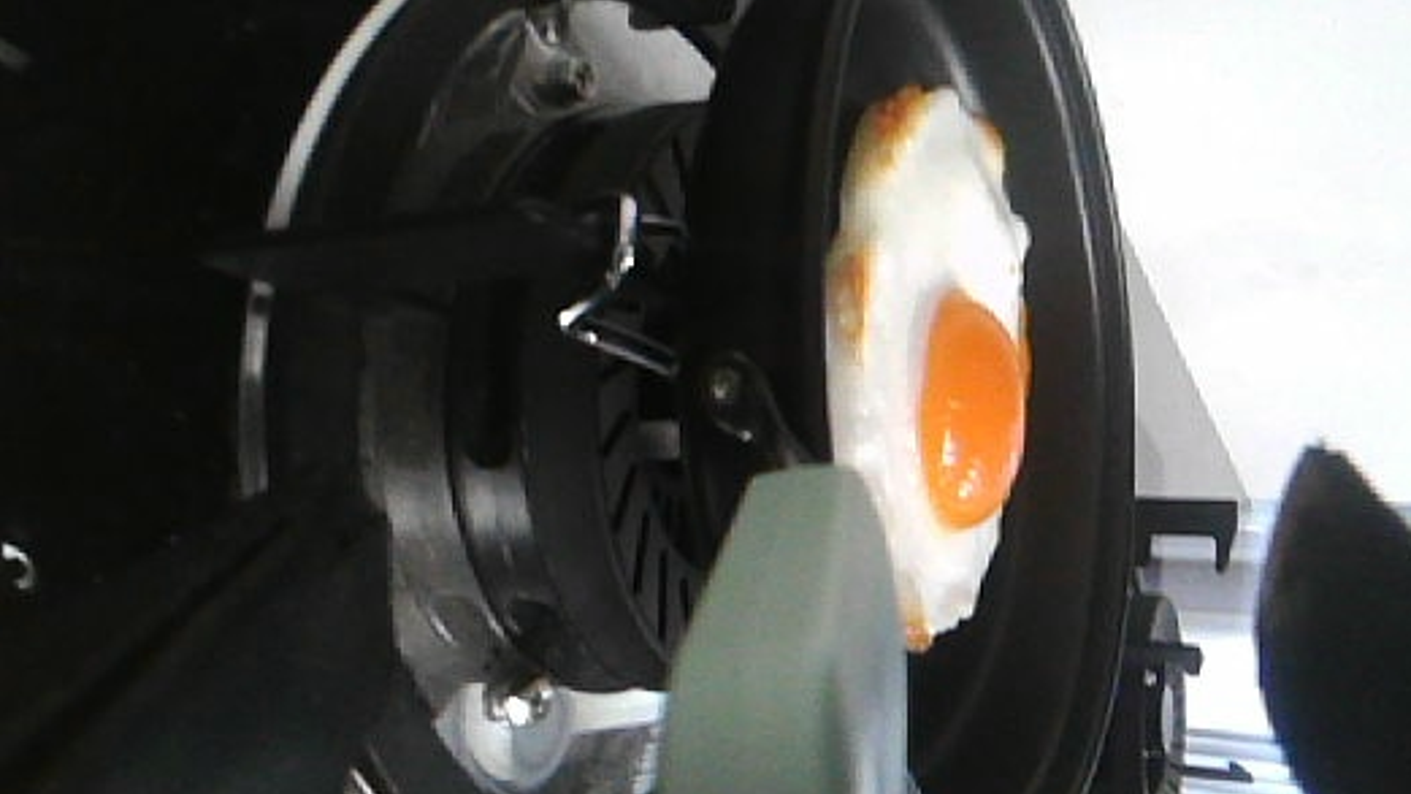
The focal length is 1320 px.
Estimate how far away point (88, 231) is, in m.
0.171
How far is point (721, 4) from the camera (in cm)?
27.7
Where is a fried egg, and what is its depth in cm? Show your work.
Position in the image: (927, 315)
Endpoints: (926, 90), (926, 649)
Apparent span = 649 - 90 = 559 px
True span ~ 10.2 cm
Depth = focal length * true span / apparent span = 1320 * 10.2 / 559 = 24.1 cm
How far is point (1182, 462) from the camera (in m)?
0.915
